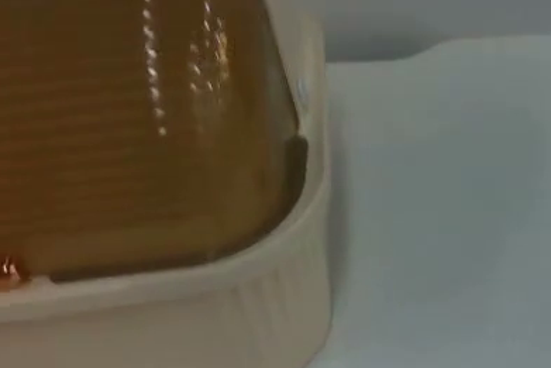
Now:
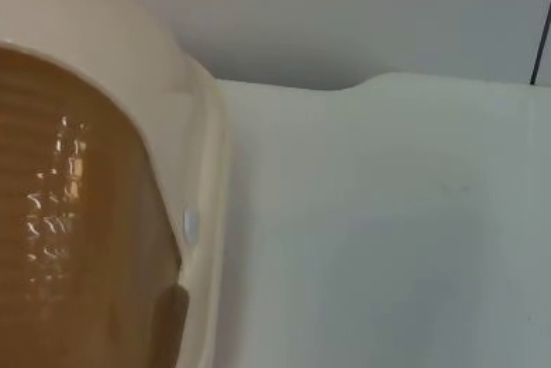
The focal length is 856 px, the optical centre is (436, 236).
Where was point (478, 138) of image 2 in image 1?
[530, 77]
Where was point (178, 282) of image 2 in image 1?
[298, 133]
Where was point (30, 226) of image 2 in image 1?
[193, 65]
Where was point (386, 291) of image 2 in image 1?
[466, 193]
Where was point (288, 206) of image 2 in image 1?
[375, 144]
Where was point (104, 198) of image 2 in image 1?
[241, 50]
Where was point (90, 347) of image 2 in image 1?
[242, 162]
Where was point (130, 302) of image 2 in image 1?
[266, 135]
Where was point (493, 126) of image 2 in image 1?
[542, 66]
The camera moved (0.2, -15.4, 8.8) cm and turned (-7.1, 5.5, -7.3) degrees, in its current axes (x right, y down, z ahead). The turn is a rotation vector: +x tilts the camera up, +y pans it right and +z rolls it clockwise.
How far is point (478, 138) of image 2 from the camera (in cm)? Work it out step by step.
Same point in image 1: (530, 77)
Lens distortion: small
Corrected for the turn = (530, 77) rotated by (7.1, -5.5, 7.3) degrees = (476, -26)
Parallax in y = -26 − 138 = -164 px
Pixels from centre = -26 − 236 = -262 px
Depth = (focal length × move down − pixels from centre × move ahead) ÷ parallax = (856 × (-15.4) − (-262) × 8.8) ÷ (-164) = (-13182.4 − (-2305.6)) ÷ (-164) = -10876.8 ÷ (-164) = 66.3 cm
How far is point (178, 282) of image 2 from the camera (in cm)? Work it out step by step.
Same point in image 1: (298, 133)
Lens distortion: small
Corrected for the turn = (298, 133) rotated by (7.1, -5.5, 7.3) degrees = (230, -3)
Parallax in y = -3 − 282 = -285 px
Pixels from centre = -3 − 236 = -239 px
Depth = (focal length × move down − pixels from centre × move ahead) ÷ parallax = (856 × (-15.4) − (-239) × 8.8) ÷ (-285) = (-13182.4 − (-2103.2)) ÷ (-285) = -11079.2 ÷ (-285) = 38.9 cm
